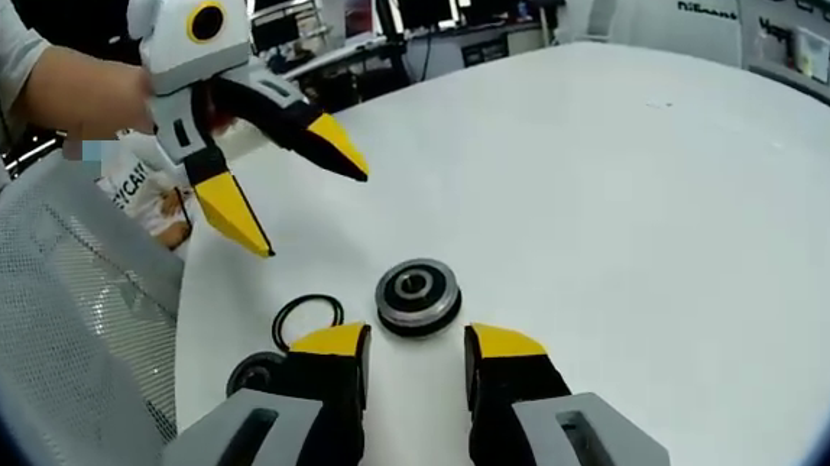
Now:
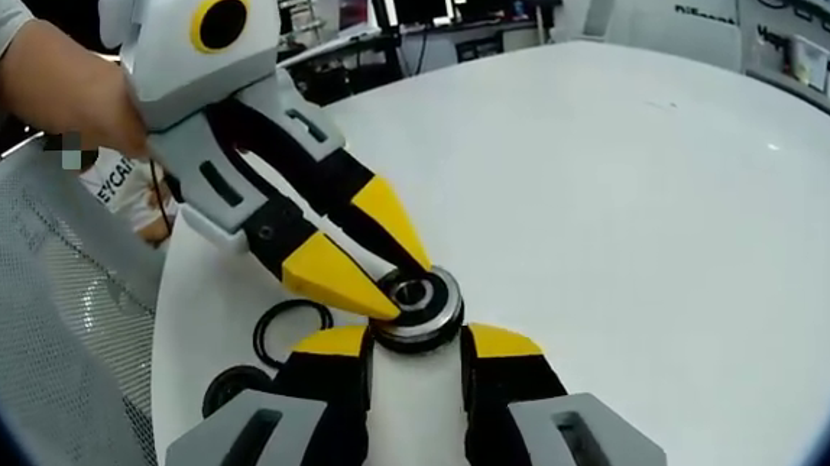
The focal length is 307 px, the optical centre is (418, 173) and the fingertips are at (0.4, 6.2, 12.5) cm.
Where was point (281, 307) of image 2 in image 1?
[297, 301]
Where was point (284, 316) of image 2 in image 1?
[300, 309]
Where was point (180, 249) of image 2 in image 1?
[200, 246]
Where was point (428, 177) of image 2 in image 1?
[433, 179]
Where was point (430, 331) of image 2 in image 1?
[429, 316]
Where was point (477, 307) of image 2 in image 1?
[481, 306]
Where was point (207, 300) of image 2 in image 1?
[229, 295]
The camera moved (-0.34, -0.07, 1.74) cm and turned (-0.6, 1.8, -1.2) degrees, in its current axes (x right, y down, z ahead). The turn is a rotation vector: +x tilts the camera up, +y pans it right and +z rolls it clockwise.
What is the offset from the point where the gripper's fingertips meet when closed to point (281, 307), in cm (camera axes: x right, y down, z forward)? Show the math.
Same point in image 1: (297, 301)
Lens distortion: too large to triangulate
Depth ≈ 14.6 cm
Right of the camera ≈ -7.6 cm
Down from the camera ≈ 7.4 cm
From the fingertips = (right, down, depth) − fingertips = (-7.6, 7.4, 14.6) − (0.4, 6.2, 12.5) = (-8.0, 1.2, 2.1) cm
Between the fingers? no
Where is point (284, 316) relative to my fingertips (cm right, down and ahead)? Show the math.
Same point in image 1: (300, 309)
Lens distortion: too large to triangulate
Depth ≈ 14.1 cm
Right of the camera ≈ -7.2 cm
Down from the camera ≈ 7.7 cm
From the fingertips = (right, down, depth) − fingertips = (-7.2, 7.7, 14.1) − (0.4, 6.2, 12.5) = (-7.6, 1.5, 1.6) cm
Between the fingers? no
